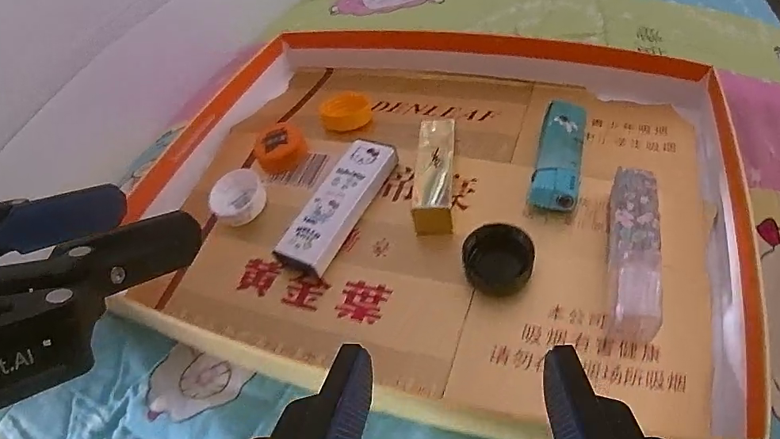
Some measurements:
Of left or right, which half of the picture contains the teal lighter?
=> right
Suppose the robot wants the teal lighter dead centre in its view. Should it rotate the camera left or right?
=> right
